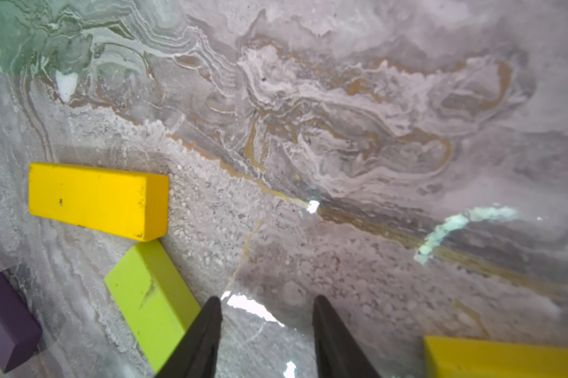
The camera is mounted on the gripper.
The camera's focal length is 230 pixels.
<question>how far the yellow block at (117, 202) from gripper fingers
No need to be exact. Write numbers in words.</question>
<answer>eighty-five millimetres</answer>
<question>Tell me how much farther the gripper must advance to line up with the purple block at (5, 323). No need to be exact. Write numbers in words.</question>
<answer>thirty-five millimetres</answer>
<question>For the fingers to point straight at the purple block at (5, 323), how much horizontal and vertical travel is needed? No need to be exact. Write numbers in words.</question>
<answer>left by one hundred seventy-six millimetres, then down by sixty-four millimetres</answer>
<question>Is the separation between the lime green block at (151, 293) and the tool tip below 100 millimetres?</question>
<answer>yes</answer>
